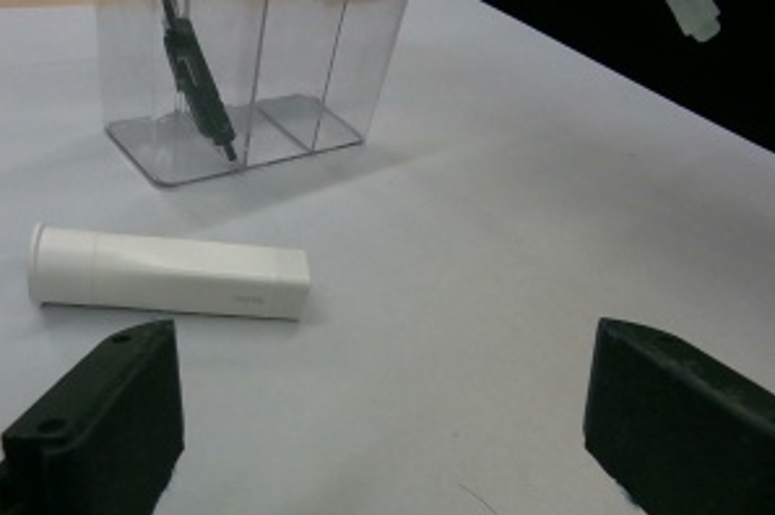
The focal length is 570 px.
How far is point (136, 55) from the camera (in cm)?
21.7
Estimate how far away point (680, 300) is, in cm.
27.3
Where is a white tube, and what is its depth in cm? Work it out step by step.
Location: (167, 271)
Opposite edges: (30, 262), (307, 289)
Size in pixels = √((307 - 30)² + (289 - 262)²) = 278 px
True size ≈ 8.6 cm
Distance from the camera = focal length × true size / size in pixels = 570 × 8.6 / 278 = 17.6 cm
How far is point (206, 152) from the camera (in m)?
0.242
